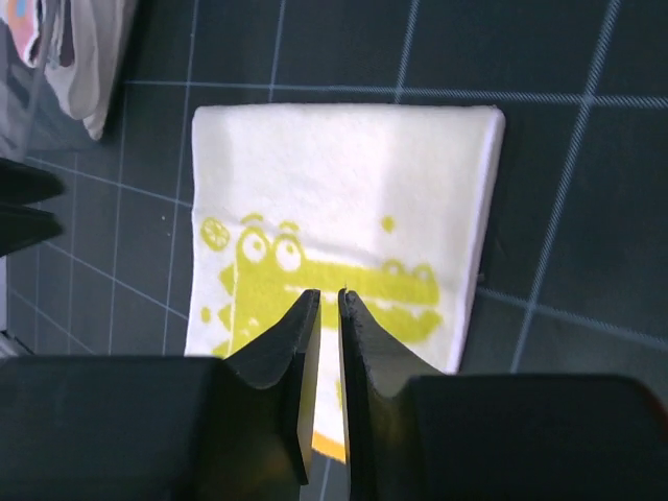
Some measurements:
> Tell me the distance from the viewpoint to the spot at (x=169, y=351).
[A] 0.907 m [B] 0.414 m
[B] 0.414 m
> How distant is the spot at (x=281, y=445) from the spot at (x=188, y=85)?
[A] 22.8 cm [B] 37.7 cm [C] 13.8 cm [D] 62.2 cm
[B] 37.7 cm
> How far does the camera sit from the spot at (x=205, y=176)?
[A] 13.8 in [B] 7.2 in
[A] 13.8 in
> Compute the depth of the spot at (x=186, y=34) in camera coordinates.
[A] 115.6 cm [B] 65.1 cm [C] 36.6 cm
[C] 36.6 cm
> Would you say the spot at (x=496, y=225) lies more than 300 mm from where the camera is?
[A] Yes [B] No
[B] No
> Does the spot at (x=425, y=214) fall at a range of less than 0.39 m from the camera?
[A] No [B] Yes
[B] Yes
